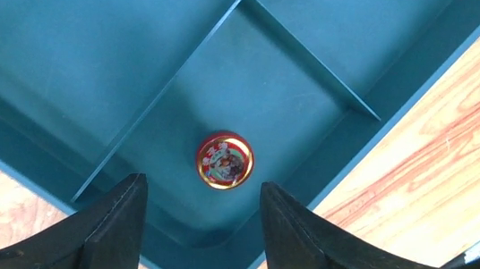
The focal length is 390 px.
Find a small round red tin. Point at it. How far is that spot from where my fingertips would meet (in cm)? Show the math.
Where the fingertips would meet: pixel (201, 188), depth ≈ 14.9 cm
Small round red tin: pixel (224, 154), depth ≈ 16.9 cm
Forward = object depth - fingertip depth = 16.9 - 14.9 = 2.0 cm
Right of the fingertips ≈ 1.0 cm
Down from the fingertips ≈ -1.3 cm
Straight-line distance = √(forward² + right² + down²) = √(2.0² + 1.0² + (-1.3)²) = 2.6 cm
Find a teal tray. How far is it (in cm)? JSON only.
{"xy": [111, 38], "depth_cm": 15.9}
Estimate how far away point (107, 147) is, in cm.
17.1
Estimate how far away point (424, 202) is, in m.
0.197
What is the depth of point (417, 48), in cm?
16.6
